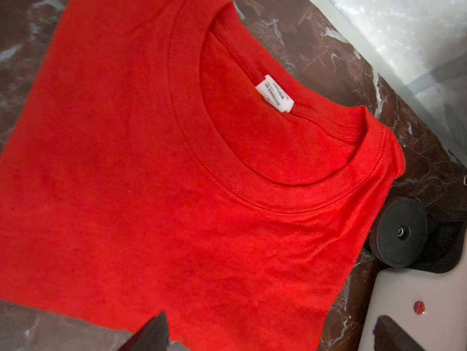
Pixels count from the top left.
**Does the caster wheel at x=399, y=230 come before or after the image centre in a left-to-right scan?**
After

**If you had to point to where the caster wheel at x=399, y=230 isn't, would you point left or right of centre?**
Left

